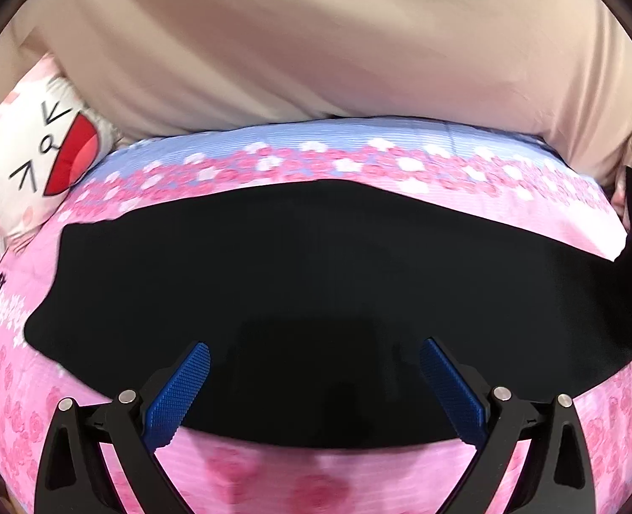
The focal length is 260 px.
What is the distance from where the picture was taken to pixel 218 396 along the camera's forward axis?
0.451 feet

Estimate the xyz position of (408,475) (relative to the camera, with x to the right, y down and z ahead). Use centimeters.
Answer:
(5.5, 12.9, 10.6)

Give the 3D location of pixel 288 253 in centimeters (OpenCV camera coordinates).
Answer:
(-2.1, -0.2, 19.8)

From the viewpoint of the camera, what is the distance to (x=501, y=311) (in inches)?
6.44

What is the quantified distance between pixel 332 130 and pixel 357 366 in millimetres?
365

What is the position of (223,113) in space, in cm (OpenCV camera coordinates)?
(-16.1, -25.3, 38.9)

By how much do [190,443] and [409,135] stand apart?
47.0 centimetres

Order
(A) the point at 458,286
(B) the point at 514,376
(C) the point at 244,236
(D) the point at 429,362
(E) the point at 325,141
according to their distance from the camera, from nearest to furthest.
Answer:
(D) the point at 429,362 → (B) the point at 514,376 → (A) the point at 458,286 → (C) the point at 244,236 → (E) the point at 325,141

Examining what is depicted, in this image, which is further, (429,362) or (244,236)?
(244,236)

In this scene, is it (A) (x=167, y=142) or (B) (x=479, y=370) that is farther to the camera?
(A) (x=167, y=142)

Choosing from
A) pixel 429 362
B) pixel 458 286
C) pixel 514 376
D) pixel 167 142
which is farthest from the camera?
pixel 167 142

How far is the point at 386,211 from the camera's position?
0.740 ft

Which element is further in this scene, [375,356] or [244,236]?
[244,236]

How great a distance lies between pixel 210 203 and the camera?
24.1 cm

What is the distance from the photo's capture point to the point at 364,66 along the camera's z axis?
288 millimetres

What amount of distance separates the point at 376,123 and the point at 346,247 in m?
0.305

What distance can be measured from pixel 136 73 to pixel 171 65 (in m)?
0.079

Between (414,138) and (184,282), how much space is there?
15.28 inches

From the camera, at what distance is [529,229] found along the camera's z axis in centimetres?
24.1

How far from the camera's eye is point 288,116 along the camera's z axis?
0.405m

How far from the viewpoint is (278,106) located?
15.08 inches

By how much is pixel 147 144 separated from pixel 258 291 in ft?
1.607

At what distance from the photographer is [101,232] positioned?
0.240m
